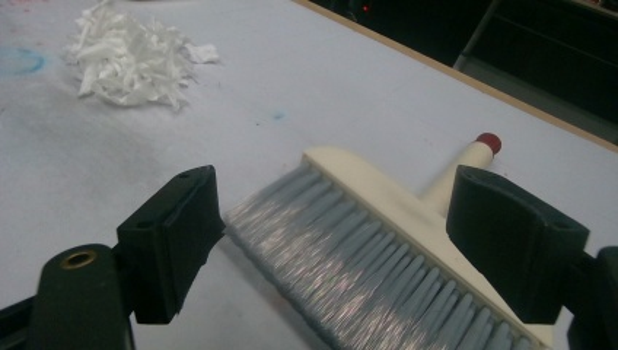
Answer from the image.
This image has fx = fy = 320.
Which has more distance from the camera: the surface at (x=461, y=47) or the surface at (x=557, y=172)?
Answer: The surface at (x=461, y=47)
Which has more distance from the camera: the brush at (x=379, y=241) or the surface at (x=612, y=137)?
Answer: The surface at (x=612, y=137)
Which has more distance from the camera: the surface at (x=242, y=331) or the surface at (x=537, y=264)?
Answer: The surface at (x=242, y=331)
Which has more distance from the camera: the surface at (x=306, y=114) or the surface at (x=185, y=117)?
Answer: The surface at (x=306, y=114)
What is the true 3D distance from the surface at (x=461, y=47) to the brush at (x=379, y=241)?
Answer: 1631 millimetres
